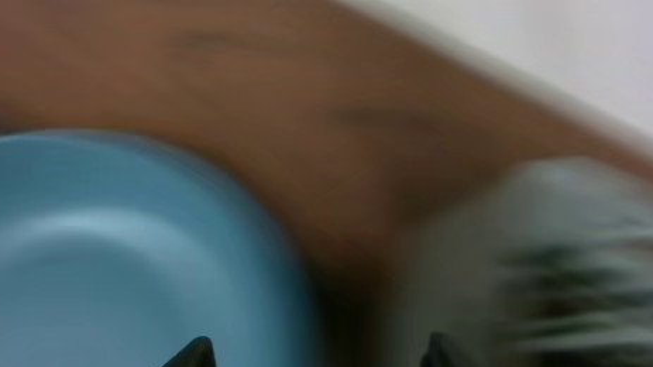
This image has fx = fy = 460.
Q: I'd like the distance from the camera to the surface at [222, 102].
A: ~11.4 inches
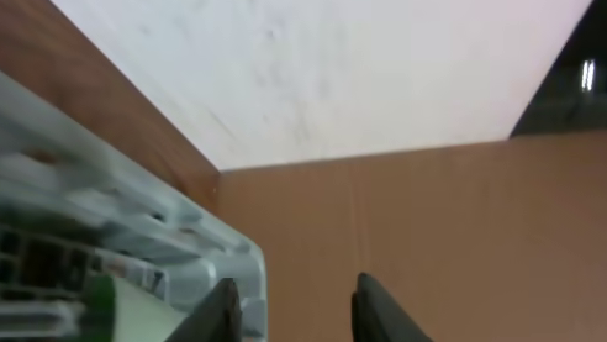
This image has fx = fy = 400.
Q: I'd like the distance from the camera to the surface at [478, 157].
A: ~18.3 inches
